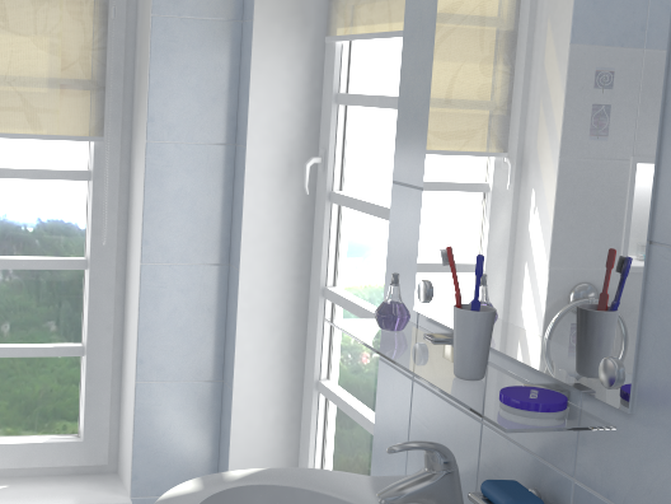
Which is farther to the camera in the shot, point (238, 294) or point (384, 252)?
point (238, 294)

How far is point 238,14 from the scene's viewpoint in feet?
9.92

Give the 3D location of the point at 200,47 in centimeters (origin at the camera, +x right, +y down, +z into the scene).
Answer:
(-36, -55, 300)

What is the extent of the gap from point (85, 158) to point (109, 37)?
345mm

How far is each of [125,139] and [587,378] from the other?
197 cm

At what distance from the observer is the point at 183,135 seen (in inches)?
119

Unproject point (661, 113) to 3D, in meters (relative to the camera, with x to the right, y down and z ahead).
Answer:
(0.38, -0.16, 1.37)

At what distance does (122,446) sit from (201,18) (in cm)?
124

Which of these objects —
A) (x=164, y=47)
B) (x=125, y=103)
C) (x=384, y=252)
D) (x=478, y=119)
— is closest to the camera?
(x=478, y=119)

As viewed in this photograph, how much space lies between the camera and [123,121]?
3166 mm

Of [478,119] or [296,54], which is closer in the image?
[478,119]

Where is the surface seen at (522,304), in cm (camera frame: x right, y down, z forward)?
(27, 8, 165)

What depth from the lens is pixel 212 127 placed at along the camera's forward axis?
10.00 feet

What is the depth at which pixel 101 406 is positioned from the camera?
3.25 meters

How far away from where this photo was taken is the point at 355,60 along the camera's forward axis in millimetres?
2836

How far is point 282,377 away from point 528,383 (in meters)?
1.60

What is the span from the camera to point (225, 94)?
9.99 ft

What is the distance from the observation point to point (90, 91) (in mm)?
3082

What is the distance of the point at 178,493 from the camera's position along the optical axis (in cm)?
179

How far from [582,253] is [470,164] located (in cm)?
34

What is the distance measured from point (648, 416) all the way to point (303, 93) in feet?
5.92

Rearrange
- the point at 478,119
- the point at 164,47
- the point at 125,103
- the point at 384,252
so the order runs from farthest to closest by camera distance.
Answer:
the point at 125,103
the point at 164,47
the point at 384,252
the point at 478,119

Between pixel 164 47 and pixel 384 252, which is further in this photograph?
pixel 164 47
